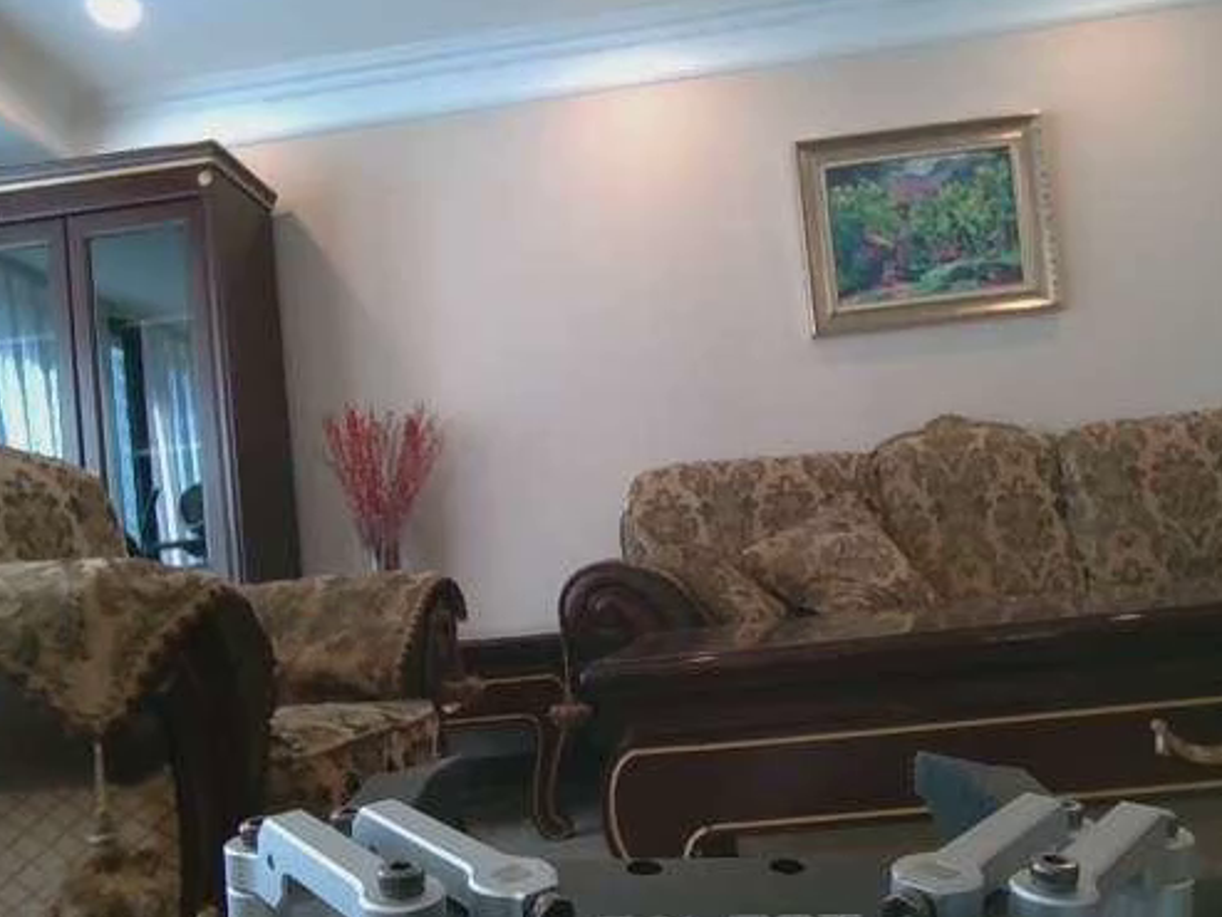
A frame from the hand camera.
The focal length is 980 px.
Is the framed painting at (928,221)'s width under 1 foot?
No.
